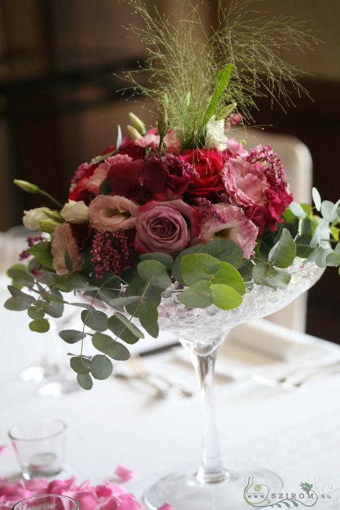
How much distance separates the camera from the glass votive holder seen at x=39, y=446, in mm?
approximately 1153 millimeters
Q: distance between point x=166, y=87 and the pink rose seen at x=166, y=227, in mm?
approximately 151 millimeters
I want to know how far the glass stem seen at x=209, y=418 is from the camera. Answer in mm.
approximately 1117 millimeters
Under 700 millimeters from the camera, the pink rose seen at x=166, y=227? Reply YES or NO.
NO
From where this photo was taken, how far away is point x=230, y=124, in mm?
approximately 1062 millimeters
